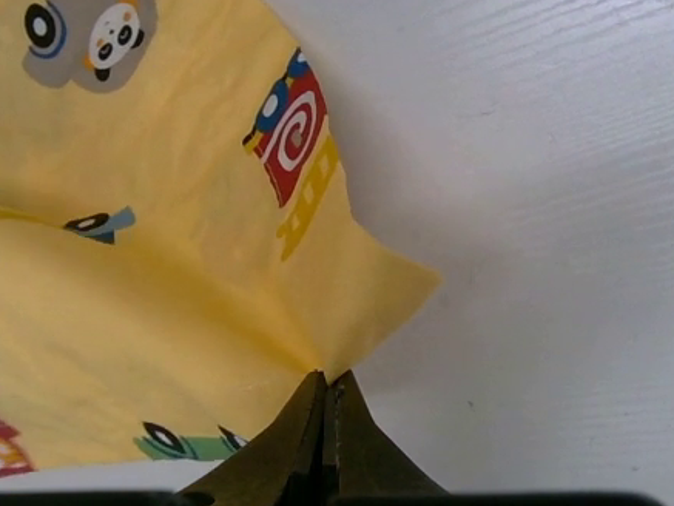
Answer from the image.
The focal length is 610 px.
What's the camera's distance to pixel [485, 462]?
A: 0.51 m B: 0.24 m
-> B
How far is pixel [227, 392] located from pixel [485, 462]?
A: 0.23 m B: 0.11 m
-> B
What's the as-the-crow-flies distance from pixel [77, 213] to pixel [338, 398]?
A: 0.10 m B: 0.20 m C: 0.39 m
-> B
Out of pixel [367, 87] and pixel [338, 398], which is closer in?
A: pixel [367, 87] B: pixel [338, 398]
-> B
